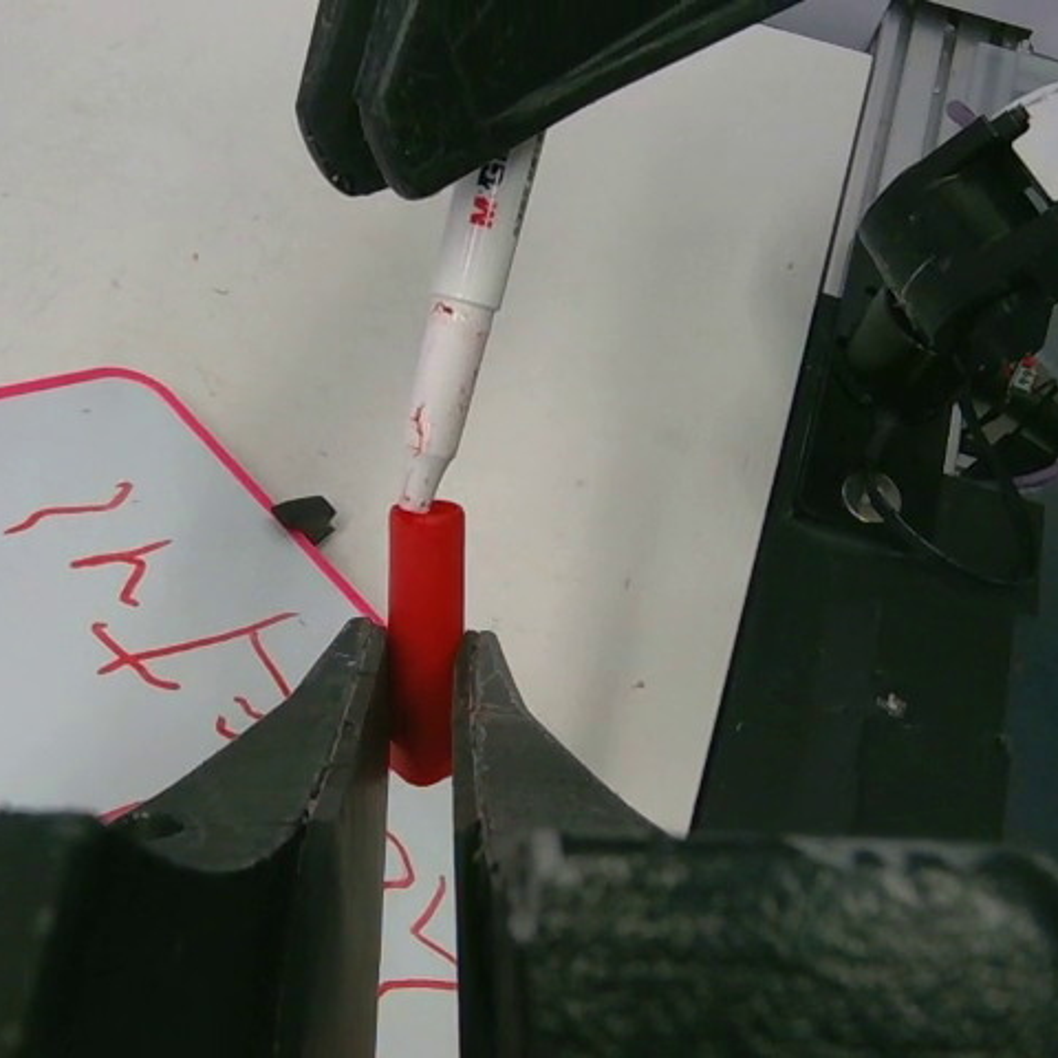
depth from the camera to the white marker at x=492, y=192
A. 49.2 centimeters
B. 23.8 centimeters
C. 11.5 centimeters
C
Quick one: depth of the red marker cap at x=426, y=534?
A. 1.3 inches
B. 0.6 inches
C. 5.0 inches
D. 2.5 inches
C
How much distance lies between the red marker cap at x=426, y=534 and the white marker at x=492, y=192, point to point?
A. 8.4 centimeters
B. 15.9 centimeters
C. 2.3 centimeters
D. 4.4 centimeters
D
